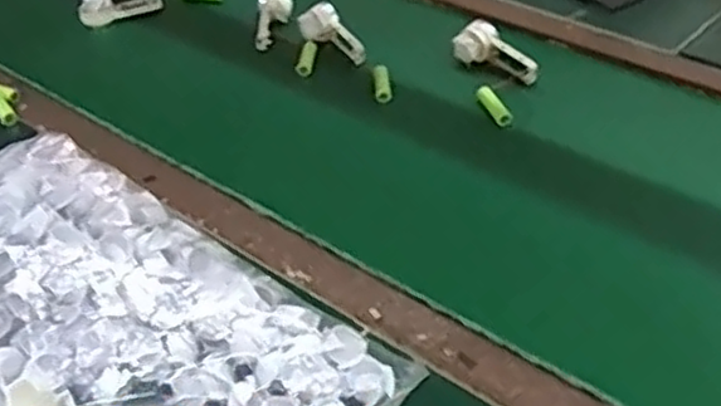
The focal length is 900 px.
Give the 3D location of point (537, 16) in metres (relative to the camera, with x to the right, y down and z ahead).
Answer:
(0.200, -0.211, 1.022)

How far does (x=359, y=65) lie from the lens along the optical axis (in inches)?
37.36

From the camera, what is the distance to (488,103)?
0.867 meters

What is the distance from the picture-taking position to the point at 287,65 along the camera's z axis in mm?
996

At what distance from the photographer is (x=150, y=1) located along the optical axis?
1.050m

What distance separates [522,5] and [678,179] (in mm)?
318

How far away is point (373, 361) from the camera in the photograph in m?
0.590

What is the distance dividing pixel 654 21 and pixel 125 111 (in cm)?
62.6

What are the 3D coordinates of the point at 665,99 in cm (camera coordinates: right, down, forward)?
(29.5, -10.0, 88.1)

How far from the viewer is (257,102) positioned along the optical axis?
1.017m

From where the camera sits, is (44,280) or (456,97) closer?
(44,280)

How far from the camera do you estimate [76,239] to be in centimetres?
62.6

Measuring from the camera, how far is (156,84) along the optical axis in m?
1.083

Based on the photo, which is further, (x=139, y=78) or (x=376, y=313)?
(x=139, y=78)

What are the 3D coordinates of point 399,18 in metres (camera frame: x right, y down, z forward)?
(0.044, -0.209, 1.018)

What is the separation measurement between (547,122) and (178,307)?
0.428m

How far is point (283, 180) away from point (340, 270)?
282 millimetres

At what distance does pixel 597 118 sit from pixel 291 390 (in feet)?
1.458

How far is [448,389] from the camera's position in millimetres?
588

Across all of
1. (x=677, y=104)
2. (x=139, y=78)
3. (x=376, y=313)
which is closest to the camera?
(x=376, y=313)

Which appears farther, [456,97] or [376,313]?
[456,97]

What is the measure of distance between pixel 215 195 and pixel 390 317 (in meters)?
0.206

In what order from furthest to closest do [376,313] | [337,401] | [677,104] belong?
[677,104] > [376,313] > [337,401]
